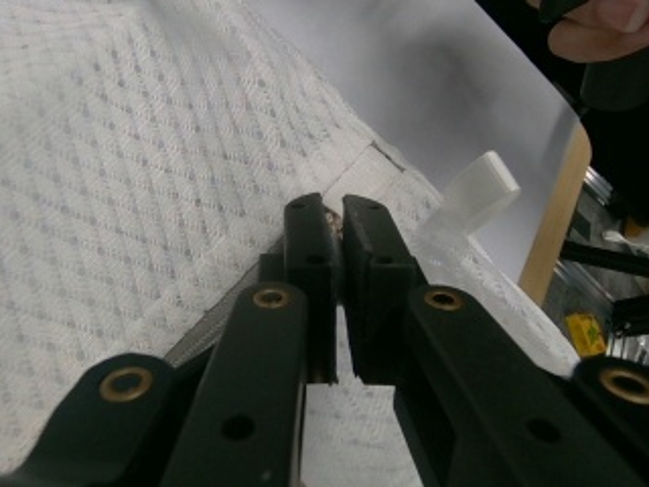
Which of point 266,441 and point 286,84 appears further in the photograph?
point 286,84

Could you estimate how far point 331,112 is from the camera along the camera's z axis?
15.5 cm

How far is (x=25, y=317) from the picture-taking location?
10.7 centimetres

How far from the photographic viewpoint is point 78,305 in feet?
0.370

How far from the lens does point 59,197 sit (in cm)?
11.6

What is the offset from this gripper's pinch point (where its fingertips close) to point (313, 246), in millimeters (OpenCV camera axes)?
(-7, -1, -21)

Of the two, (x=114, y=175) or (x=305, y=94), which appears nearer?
(x=114, y=175)

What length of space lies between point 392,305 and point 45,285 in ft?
0.293

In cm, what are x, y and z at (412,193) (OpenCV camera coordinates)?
(3.1, -1.8, 16.0)

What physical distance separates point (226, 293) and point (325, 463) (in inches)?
2.36

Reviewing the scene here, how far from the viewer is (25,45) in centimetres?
12.5

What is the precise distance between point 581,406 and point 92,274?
0.113m

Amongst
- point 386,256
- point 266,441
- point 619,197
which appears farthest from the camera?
point 619,197

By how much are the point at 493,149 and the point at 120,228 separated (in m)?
0.179

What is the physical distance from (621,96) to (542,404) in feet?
0.557

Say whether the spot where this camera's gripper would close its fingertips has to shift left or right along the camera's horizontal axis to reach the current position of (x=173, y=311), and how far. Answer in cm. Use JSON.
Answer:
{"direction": "left", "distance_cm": 4.3}

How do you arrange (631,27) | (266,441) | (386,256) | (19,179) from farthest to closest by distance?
1. (631,27)
2. (19,179)
3. (386,256)
4. (266,441)

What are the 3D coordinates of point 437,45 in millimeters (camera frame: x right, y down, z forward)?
(58, -102, 230)

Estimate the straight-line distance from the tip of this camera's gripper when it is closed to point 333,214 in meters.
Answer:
0.028

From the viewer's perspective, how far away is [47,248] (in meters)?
0.112

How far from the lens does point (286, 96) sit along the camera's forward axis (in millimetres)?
148

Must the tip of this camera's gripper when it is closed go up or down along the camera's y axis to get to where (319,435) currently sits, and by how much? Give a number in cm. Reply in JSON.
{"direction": "down", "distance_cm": 5.5}

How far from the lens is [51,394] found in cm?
10.4

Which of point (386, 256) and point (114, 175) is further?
point (114, 175)

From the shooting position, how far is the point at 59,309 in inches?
4.36

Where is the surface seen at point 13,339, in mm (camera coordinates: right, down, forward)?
(-77, 24, 104)
